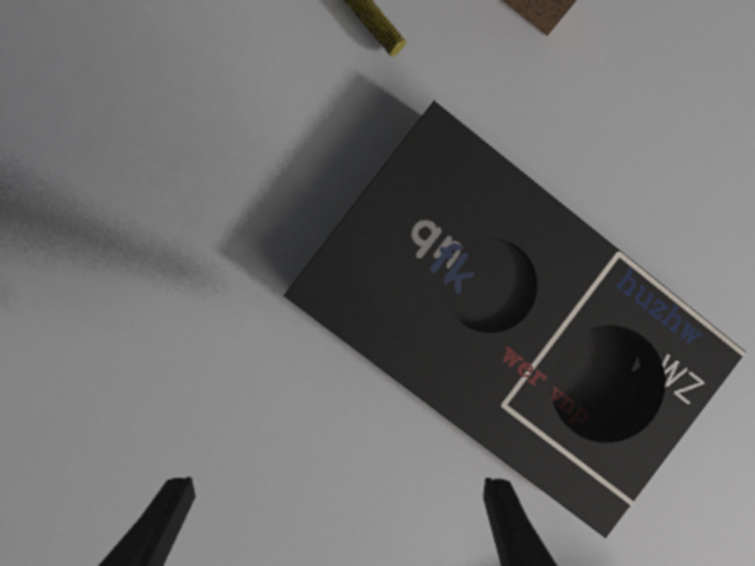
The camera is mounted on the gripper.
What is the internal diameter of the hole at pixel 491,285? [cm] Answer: 3 centimetres
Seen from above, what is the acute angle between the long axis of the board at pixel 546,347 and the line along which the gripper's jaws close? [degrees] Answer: 37 deg
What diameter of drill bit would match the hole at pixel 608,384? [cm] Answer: 4 centimetres
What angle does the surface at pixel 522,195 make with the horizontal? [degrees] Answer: 0 deg
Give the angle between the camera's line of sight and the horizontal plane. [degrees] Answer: 87 deg
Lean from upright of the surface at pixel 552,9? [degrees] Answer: 0 deg
